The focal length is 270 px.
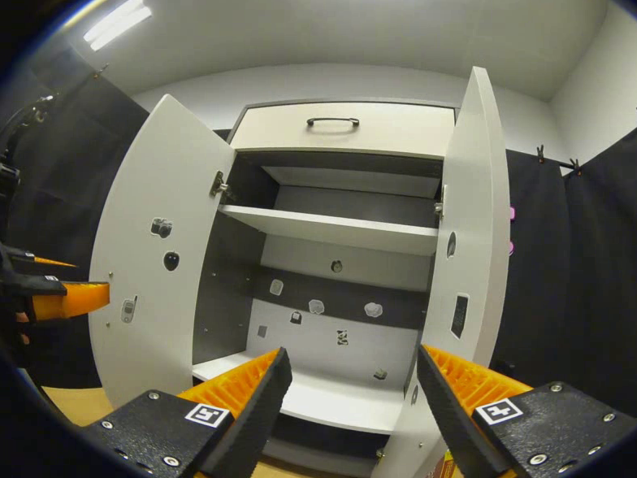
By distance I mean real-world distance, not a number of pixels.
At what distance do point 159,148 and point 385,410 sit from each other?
0.789 m

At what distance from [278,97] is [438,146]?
70.76 inches

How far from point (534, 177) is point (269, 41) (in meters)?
2.280

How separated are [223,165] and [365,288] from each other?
51.4 centimetres

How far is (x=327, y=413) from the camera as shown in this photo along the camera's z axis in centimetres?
45.9

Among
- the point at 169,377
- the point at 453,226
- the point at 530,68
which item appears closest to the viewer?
the point at 453,226

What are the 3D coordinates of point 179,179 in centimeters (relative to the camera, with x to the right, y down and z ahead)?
(-27.3, -12.7, 44.5)

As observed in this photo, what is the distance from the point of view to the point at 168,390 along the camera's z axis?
16.19 inches

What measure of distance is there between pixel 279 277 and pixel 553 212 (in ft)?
3.345

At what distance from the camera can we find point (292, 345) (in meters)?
0.723

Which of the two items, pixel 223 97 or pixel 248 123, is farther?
pixel 223 97

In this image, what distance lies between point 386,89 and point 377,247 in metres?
1.626

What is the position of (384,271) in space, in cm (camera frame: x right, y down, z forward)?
(18.1, 10.2, 69.7)

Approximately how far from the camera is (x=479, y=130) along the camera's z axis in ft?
0.622

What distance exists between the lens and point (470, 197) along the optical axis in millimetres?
220

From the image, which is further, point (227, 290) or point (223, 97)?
point (223, 97)

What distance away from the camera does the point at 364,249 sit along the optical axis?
72.7 cm

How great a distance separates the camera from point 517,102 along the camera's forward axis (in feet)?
4.332

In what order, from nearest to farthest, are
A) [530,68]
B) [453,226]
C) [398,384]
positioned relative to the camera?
[453,226] < [398,384] < [530,68]

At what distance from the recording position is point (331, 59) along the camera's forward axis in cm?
182.3

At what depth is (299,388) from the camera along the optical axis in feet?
1.866

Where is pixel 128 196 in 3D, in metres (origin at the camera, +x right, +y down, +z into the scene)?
(-0.322, -0.075, 0.347)

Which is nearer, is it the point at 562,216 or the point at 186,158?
the point at 186,158
